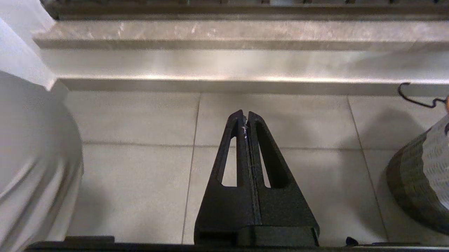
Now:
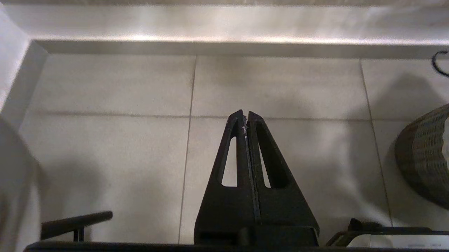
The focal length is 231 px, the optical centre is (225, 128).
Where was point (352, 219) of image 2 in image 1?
[348, 238]
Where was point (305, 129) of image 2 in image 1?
[300, 157]
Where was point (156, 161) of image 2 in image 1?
[160, 187]
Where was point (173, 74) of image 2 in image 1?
[179, 108]
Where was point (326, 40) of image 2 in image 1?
[314, 79]
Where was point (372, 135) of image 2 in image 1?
[364, 163]
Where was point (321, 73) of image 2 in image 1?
[312, 107]
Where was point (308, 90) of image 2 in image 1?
[301, 122]
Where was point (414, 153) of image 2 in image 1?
[402, 177]
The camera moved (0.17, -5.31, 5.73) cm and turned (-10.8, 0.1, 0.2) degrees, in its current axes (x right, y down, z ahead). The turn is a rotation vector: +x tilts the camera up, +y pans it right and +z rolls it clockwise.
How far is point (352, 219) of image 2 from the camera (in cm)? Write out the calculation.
Match in image 1: (348, 238)
Lens distortion: small
Corrected for the turn = (348, 238) rotated by (10.8, -0.1, -0.2) degrees = (340, 188)
Disparity in y = 188 - 219 = -31 px
Pixels from centre = 188 - 128 = 60 px
Depth = (focal length × move down - pixels from centre × move ahead) / disparity = (231 × (-5.31) - 60 × 5.73) / (-31) = (-1226.61 - 343.8) / (-31) = -1570.41 / (-31) = 50.7 cm
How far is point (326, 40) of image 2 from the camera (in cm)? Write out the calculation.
Match in image 1: (314, 79)
Lens distortion: small
Corrected for the turn = (314, 79) rotated by (10.8, -0.1, -0.2) degrees = (319, 31)
Disparity in y = 31 - 40 = -9 px, too small to triangulate
Estimated depth ≈ 74.7 cm
